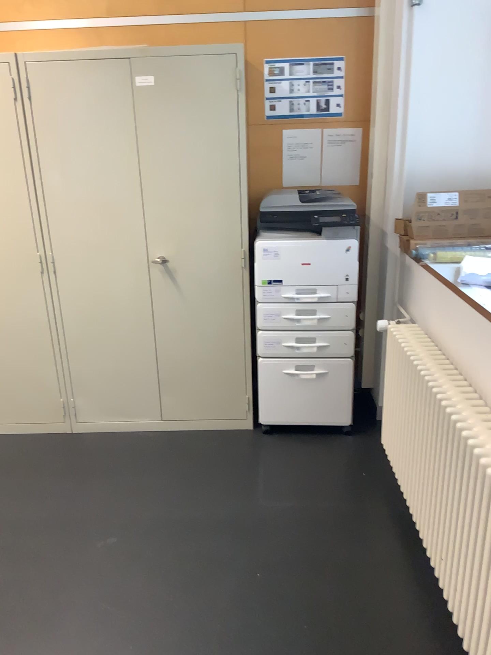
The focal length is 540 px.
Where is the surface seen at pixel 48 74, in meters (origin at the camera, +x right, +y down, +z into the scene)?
(-0.88, -1.10, 2.44)

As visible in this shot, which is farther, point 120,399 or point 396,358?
point 120,399

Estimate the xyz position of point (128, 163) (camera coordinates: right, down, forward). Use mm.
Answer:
(-545, -731, 2543)

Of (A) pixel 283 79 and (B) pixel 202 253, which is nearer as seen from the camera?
(B) pixel 202 253

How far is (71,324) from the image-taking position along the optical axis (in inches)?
111

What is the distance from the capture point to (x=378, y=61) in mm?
2646

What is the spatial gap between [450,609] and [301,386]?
1.38m

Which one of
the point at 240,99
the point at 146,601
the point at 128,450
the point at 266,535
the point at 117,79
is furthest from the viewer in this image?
the point at 128,450

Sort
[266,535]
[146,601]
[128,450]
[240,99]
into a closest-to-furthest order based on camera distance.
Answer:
[146,601] < [266,535] < [240,99] < [128,450]

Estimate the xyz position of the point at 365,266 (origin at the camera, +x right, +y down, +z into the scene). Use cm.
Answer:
(66, -30, 297)

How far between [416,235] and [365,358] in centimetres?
83

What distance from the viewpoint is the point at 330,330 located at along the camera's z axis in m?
2.70

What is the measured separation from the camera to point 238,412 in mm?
2953

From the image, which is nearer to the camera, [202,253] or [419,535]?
[419,535]

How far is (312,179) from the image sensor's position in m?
3.04

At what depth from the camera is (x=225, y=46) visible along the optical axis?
2.55 metres

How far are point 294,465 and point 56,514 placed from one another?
43.1 inches

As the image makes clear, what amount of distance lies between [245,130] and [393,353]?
58.7 inches

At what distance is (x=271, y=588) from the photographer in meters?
1.91

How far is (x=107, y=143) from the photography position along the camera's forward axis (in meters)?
2.52

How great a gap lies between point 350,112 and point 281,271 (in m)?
1.00

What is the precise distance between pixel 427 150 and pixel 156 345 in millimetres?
1649

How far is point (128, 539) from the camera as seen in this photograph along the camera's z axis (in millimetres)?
2158
